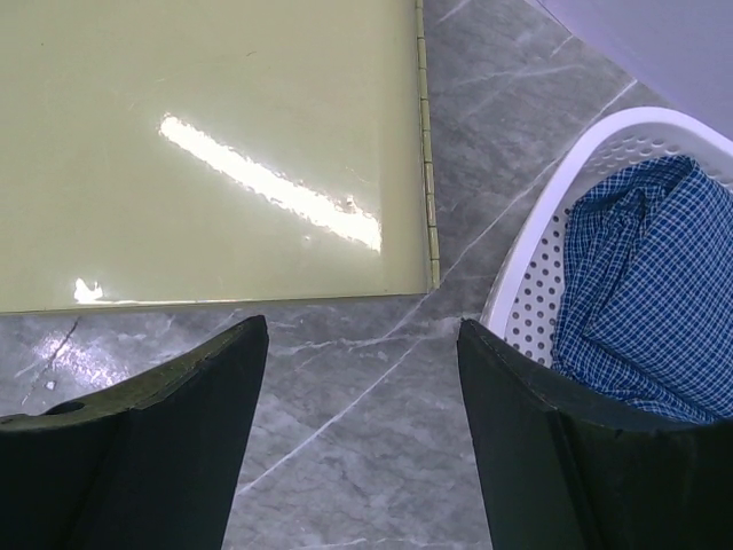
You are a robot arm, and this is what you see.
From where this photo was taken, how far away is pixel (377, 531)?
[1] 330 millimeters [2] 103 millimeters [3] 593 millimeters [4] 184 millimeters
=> [1]
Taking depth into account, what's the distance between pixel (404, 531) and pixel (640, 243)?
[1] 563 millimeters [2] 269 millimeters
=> [2]
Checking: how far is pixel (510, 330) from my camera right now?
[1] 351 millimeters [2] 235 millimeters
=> [1]
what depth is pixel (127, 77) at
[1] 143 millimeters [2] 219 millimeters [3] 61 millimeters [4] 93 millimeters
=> [1]
